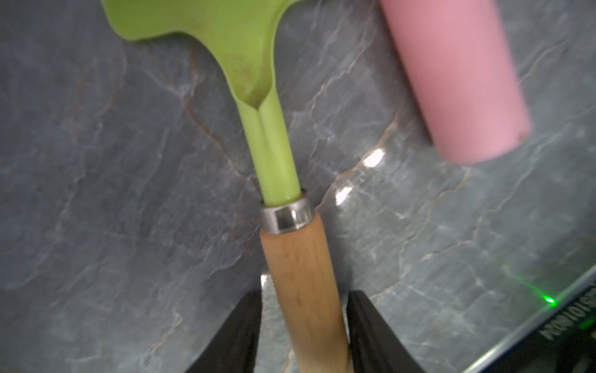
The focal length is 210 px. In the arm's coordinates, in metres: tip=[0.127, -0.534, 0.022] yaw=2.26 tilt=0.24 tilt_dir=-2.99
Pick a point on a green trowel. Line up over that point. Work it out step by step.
Green trowel: at (234, 26)
Where the gripper would land: (300, 298)
Offset right in the picture ≈ -0.020 m
Offset up in the picture ≈ 0.100 m
Picture right, in the arm's axes = (cos(yaw), sin(yaw)) = (cos(2.26), sin(2.26)) = (-0.636, 0.772)
Picture up, in the arm's axes = (-sin(yaw), cos(yaw)) = (-0.772, -0.636)
Move = offset right × picture right + offset up × picture up = -0.020 × (-0.636, 0.772) + 0.100 × (-0.772, -0.636) = (-0.064, -0.079) m
Goal = tip + move = (0.127, -0.534) + (-0.064, -0.079) = (0.063, -0.613) m
Length of the move = √((-0.064)² + (-0.079)²) = 0.102 m
Lined up before the move (within 0.02 m)? 0.102 ≥ 0.02, so no
